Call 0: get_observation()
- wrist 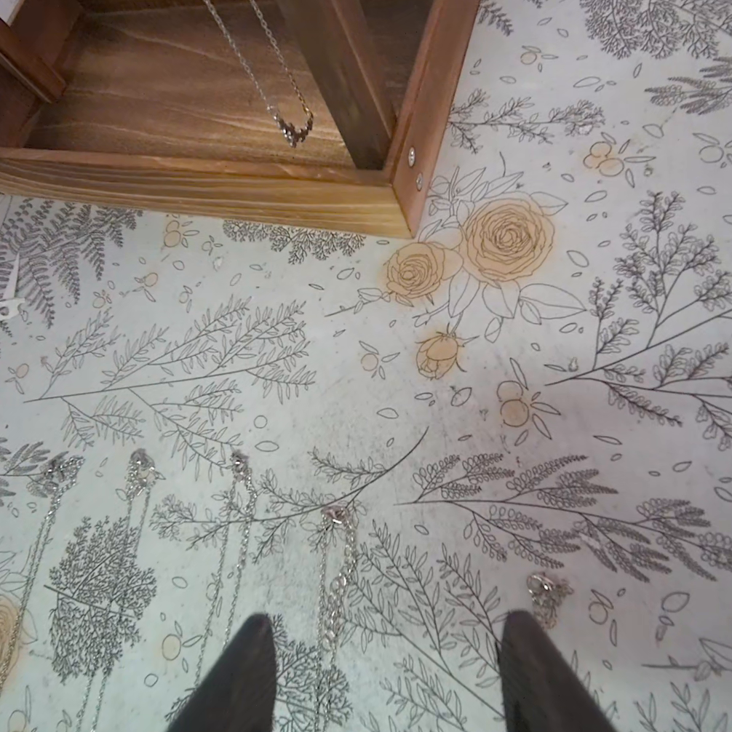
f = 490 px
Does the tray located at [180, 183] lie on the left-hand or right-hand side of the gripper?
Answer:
left
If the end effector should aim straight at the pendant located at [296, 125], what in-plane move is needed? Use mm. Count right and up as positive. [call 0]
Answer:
-49, 81
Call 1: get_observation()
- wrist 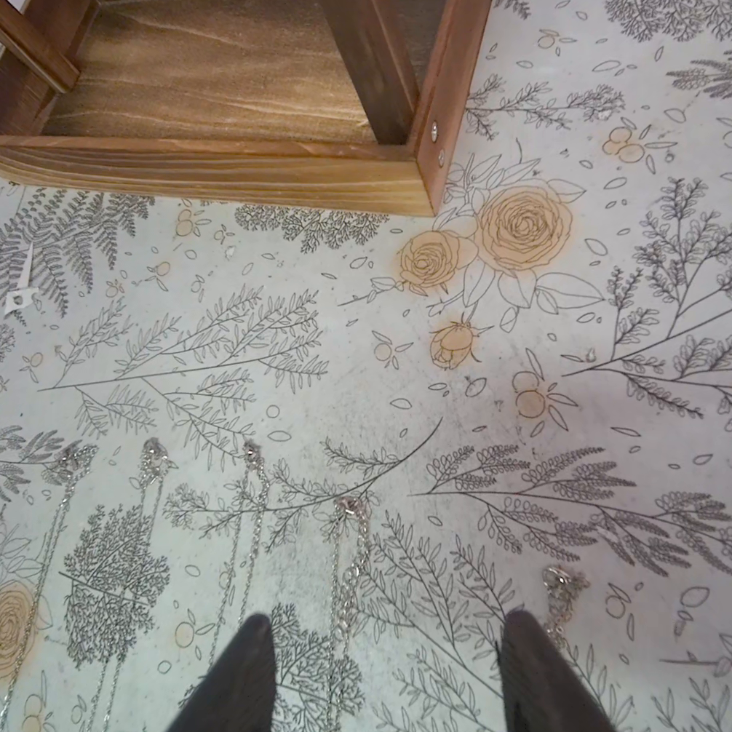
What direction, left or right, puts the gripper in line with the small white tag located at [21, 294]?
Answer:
left
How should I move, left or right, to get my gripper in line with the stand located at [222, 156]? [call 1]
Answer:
left
